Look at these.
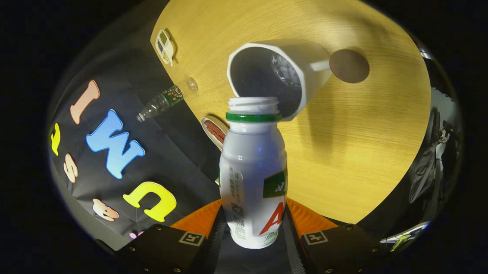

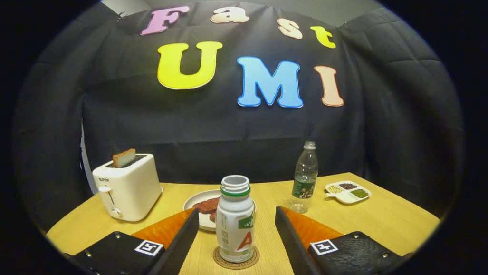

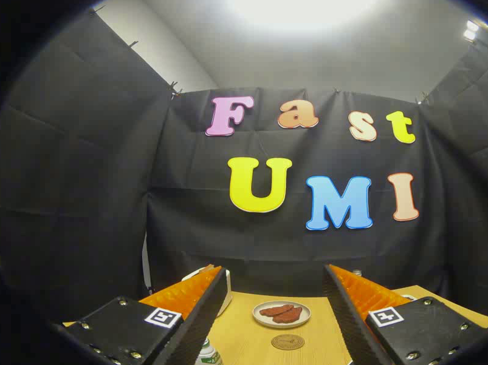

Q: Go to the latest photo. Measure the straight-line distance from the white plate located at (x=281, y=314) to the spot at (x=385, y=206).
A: 773 millimeters.
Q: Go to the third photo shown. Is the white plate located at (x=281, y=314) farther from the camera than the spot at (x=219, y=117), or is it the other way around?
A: The spot at (x=219, y=117).
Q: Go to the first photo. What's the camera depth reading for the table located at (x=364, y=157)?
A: 178 millimeters.
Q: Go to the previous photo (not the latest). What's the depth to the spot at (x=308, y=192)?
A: 365 millimeters.
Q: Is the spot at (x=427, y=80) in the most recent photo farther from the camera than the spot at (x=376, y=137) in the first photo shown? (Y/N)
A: Y.
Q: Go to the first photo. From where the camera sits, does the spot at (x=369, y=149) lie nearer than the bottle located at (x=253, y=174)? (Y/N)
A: N.
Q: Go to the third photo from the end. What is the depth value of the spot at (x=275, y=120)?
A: 86 millimeters.
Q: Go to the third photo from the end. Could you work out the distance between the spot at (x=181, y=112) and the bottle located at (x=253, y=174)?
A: 757 millimeters.
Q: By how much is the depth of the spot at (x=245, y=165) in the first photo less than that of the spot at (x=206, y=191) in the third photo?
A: 878 millimeters.
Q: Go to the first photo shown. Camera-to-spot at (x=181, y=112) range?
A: 727 millimeters.
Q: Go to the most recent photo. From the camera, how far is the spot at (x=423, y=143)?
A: 879 millimeters.
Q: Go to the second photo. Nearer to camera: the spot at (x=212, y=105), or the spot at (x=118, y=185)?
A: The spot at (x=118, y=185).
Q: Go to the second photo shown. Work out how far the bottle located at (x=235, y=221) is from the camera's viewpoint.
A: 158 millimeters.
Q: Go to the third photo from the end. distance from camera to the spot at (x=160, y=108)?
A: 395 millimeters.
